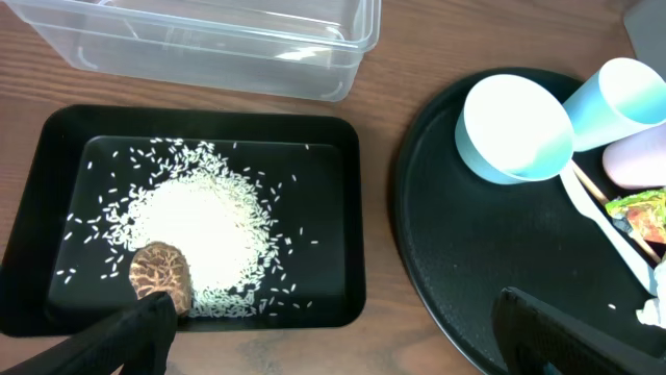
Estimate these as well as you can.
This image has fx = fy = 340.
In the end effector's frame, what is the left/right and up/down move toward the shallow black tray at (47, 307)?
9.1 inches to the left, then 5.2 inches down.
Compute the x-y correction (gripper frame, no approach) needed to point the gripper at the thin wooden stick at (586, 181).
11.0 inches to the right, then 3.4 inches down.
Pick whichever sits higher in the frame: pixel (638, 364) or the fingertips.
The fingertips.
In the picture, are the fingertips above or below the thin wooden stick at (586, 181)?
Below.
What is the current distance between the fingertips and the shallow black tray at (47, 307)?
11.6 inches.
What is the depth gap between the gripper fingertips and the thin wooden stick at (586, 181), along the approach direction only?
10.6 inches.
